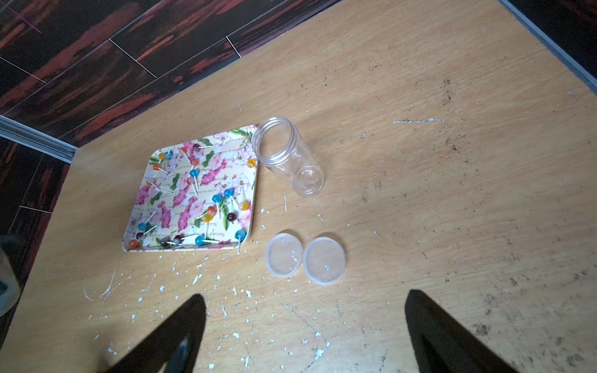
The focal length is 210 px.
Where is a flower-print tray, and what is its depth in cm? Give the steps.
Location: (168, 202)
Opposite edges: (188, 141), (191, 250)
Size in the image = sqrt((191 - 188)^2 + (250 - 141)^2) = 109 px
Real size: about 22.3 cm
Distance = focal length * real size / size in the image = 210 * 22.3 / 109 = 43.0 cm
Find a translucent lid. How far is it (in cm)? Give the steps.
Location: (324, 262)
Opposite edges: (303, 262), (345, 259)
Size in the image = sqrt((345 - 303)^2 + (262 - 259)^2) = 42 px
Real size: about 5.6 cm
Distance = focal length * real size / size in the image = 210 * 5.6 / 42 = 28.0 cm
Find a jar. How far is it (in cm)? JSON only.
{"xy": [276, 156], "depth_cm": 22.1}
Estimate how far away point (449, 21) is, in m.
0.338
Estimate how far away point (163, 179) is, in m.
0.453
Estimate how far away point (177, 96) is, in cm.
56.8
